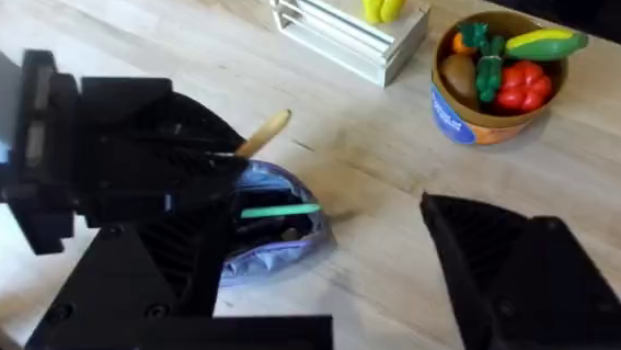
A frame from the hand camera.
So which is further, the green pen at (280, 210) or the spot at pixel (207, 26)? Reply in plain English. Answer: The spot at pixel (207, 26).
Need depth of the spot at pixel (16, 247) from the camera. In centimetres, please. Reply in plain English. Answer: Looks like 52.8 cm.
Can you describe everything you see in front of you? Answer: My black gripper fingers are over a pale wooden surface, with an open greyish-purple pouch beside the left one and a green stick-like item and a tan, wooden-looking stick near it. Farther back, a round tub holds colourful toy vegetables, including a red one and a green-and-yellow one. Next to the tub is a whitish slatted box or crate with something bright yellow in it.
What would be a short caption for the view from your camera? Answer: Robot gripper above a pouch and toy vegetables
